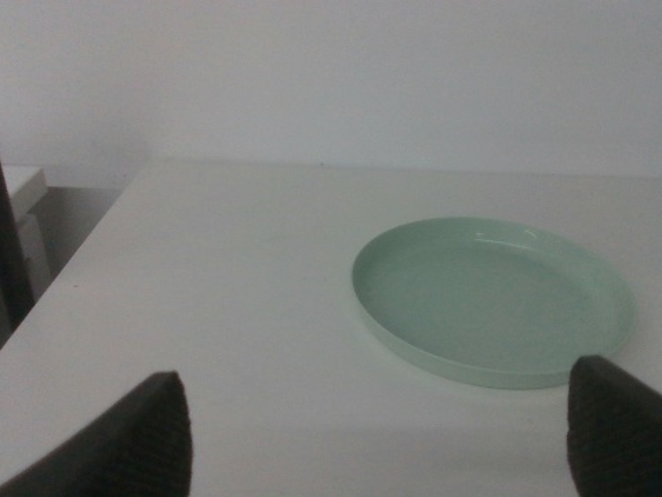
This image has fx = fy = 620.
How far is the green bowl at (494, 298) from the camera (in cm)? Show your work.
True span: about 18.2 cm
Opposite edges: (352, 275), (630, 331)
Span in the image = sqrt((630 - 352)^2 + (331 - 275)^2) = 284 px
Distance = focal length * true span / span in the image = 620 * 18.2 / 284 = 39.7 cm
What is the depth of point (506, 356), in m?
0.375
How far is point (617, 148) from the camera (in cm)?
62.0
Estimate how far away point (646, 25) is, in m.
0.560
